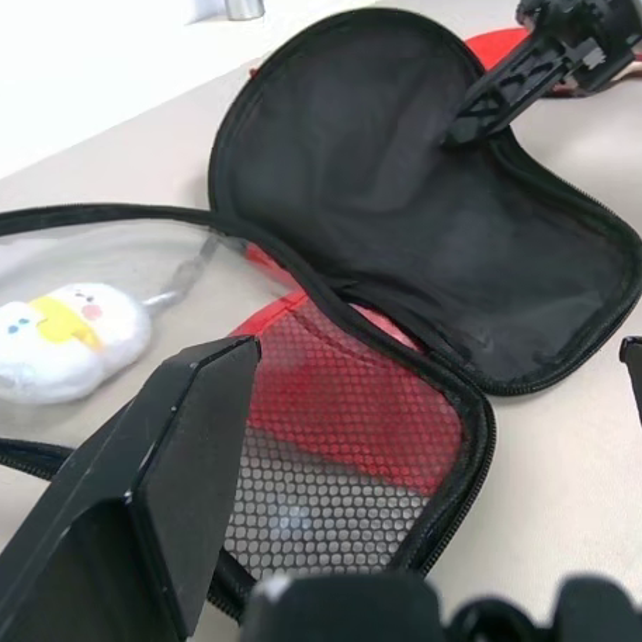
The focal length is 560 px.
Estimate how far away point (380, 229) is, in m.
0.300
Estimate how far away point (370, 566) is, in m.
0.165
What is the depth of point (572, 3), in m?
0.263
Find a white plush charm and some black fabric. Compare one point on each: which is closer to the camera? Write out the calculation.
White plush charm: pixel (47, 350), depth ≈ 22.6 cm
Black fabric: pixel (505, 269), depth ≈ 28.4 cm
Depths: 22.6 < 28.4
Closer to the camera: white plush charm
